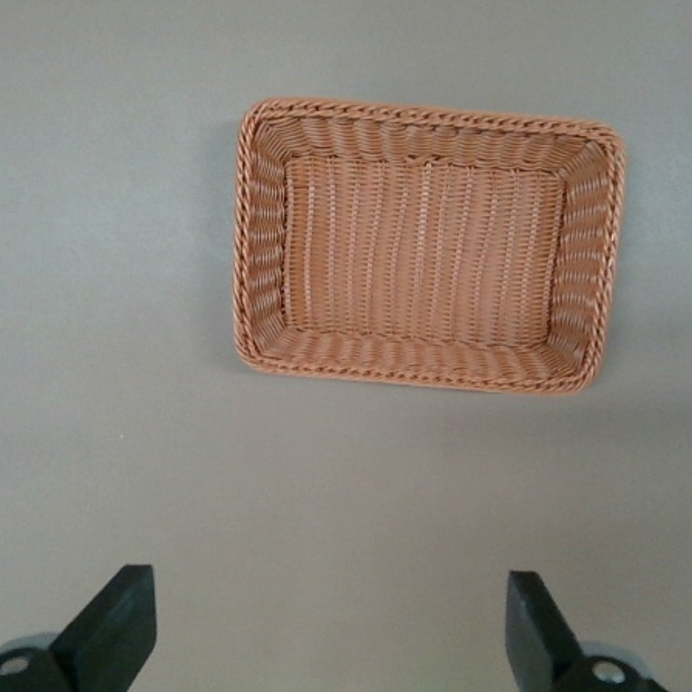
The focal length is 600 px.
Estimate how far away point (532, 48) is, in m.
0.565
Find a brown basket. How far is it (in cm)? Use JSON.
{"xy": [420, 246], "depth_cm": 59.7}
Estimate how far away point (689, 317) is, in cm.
60.9
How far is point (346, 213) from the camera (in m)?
0.593
